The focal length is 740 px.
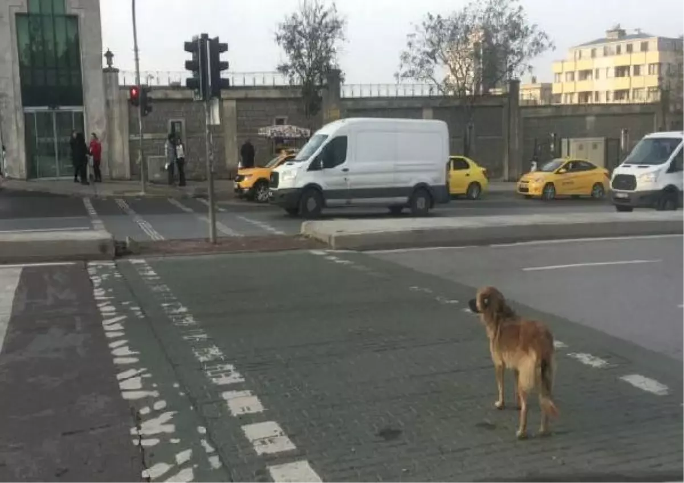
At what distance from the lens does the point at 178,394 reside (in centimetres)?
555

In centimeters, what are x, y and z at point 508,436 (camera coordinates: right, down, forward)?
(105, 123, 467)

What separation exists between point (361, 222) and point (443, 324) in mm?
8181

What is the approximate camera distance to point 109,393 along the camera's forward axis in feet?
18.5

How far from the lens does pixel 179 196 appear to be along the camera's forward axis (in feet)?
89.3

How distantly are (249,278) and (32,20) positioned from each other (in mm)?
26690

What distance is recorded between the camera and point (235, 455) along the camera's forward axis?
4.42 m

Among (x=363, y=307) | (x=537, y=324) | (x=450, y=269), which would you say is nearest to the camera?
(x=537, y=324)

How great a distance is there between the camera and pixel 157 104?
34.1 meters

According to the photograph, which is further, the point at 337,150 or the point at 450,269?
the point at 337,150

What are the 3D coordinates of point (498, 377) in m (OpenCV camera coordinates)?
(1.06, 0.92, 5.02)

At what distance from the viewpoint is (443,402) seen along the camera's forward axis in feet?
17.5

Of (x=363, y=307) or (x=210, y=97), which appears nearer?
(x=363, y=307)

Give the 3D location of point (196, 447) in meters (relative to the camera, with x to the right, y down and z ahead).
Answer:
(-0.89, 1.27, 4.55)

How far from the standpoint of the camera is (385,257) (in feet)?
41.0

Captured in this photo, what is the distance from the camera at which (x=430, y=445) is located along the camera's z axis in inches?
179

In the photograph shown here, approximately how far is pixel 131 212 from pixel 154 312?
46.7 ft

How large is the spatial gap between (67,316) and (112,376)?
2483 millimetres

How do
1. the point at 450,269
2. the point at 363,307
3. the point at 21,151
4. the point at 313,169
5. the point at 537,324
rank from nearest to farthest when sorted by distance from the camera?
the point at 537,324, the point at 363,307, the point at 450,269, the point at 313,169, the point at 21,151

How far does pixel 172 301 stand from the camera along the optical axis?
8953 mm

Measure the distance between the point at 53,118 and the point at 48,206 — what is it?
35.1 feet

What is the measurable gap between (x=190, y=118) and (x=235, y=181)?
10.4m

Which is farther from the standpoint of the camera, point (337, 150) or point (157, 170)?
point (157, 170)
